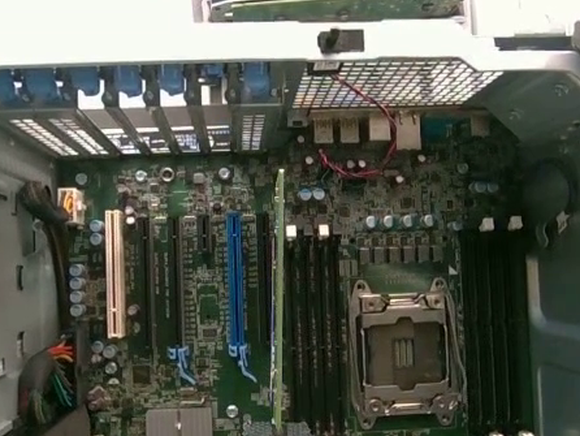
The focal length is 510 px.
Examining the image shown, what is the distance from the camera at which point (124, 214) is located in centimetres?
35.1

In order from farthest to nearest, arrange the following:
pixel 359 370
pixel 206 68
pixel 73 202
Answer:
1. pixel 359 370
2. pixel 73 202
3. pixel 206 68

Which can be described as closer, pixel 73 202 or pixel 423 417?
pixel 73 202

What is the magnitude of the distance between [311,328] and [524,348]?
0.501 feet

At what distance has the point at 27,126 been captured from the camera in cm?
27.1

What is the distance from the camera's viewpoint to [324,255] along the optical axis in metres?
0.36

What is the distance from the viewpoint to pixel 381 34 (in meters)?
0.22

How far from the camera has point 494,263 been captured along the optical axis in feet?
1.22

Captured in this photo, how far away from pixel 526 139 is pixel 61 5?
340 mm

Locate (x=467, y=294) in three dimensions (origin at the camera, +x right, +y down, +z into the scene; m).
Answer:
(0.125, 0.054, 0.368)

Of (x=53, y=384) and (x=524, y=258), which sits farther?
(x=524, y=258)

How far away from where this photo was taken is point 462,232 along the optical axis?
37.2 cm

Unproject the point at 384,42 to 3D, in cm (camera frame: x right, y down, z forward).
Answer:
(3.9, -7.4, 22.3)

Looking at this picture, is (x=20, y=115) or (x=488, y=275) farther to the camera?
(x=488, y=275)

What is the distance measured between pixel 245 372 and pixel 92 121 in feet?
0.60

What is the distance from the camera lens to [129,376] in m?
0.34

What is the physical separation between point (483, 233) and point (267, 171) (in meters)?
0.16

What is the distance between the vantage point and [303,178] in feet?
1.20

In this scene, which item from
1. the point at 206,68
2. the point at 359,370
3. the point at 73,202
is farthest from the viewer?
the point at 359,370

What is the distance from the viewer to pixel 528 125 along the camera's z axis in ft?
1.04

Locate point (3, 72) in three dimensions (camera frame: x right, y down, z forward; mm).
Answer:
(-135, -69, 235)

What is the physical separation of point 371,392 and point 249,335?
0.09 meters

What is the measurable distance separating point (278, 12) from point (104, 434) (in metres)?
0.30
